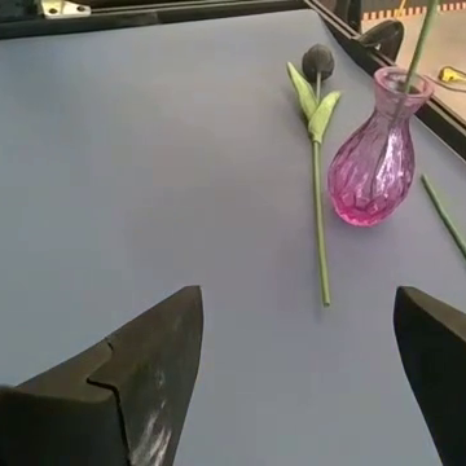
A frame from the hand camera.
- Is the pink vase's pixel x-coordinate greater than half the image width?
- Yes
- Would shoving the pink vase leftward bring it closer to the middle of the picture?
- Yes
